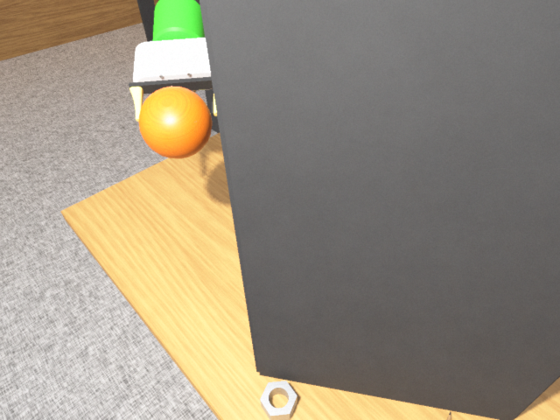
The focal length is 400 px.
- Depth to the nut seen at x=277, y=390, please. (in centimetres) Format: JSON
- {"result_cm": 49.6}
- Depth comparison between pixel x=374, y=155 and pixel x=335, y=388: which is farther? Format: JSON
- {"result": "pixel x=335, y=388"}
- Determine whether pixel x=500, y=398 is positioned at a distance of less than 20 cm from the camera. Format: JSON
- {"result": false}
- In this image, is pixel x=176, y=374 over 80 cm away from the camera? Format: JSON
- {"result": true}
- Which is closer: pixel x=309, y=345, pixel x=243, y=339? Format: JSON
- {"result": "pixel x=309, y=345"}
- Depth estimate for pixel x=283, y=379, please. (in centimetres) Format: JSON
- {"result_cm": 51.6}
